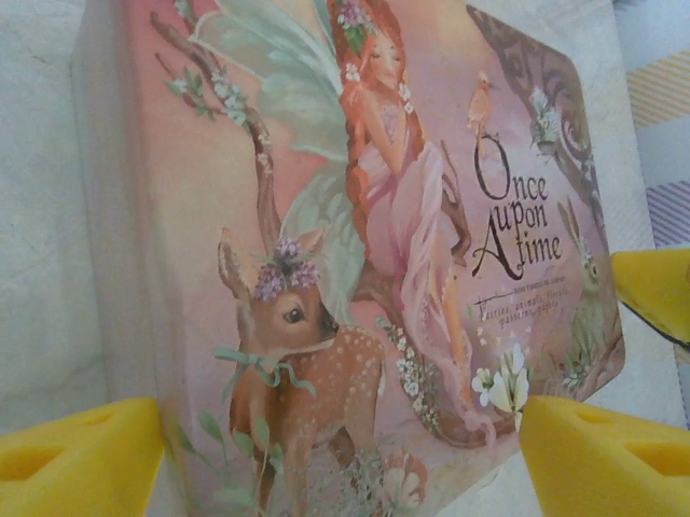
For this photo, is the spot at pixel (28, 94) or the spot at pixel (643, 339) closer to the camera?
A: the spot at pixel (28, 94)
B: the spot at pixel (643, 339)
A
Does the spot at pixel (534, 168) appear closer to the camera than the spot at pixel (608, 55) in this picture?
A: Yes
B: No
A
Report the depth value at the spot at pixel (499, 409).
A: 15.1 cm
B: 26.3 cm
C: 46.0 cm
A
